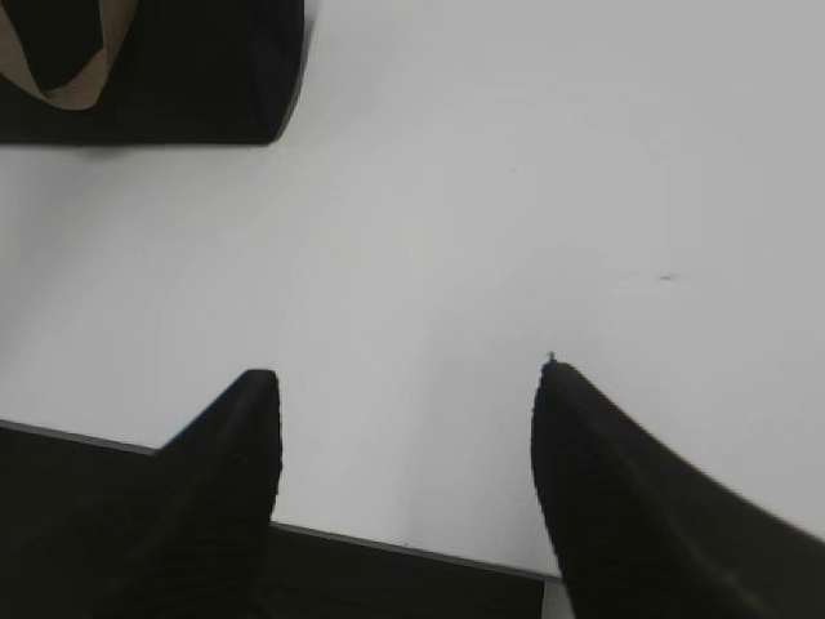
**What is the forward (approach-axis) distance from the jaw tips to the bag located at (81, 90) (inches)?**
About 13.1 inches

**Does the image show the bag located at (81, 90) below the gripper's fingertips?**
No

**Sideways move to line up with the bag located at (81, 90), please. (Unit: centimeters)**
20.5 centimeters left

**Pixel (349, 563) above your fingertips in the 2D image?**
No

